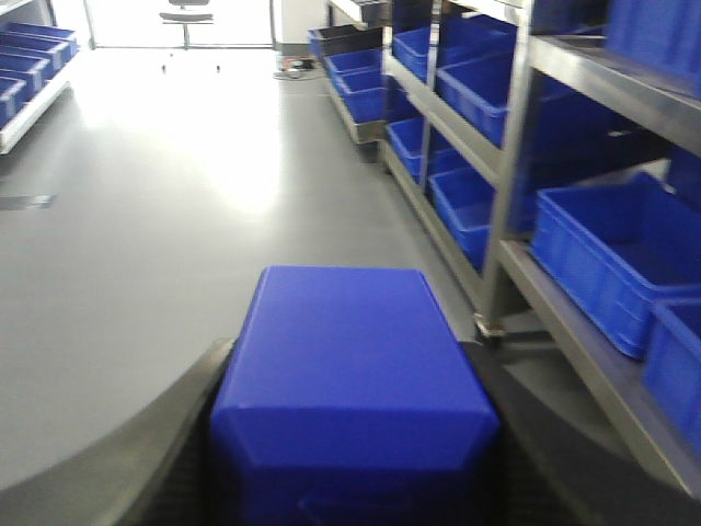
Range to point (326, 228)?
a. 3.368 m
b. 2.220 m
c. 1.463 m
b
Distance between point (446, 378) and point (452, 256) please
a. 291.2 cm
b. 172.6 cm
b
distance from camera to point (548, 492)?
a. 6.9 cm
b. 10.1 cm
a
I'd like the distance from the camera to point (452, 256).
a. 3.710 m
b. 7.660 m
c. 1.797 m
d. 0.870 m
c
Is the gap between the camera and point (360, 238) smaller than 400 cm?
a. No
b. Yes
b
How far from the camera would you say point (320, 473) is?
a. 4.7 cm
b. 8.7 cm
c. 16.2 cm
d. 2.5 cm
b
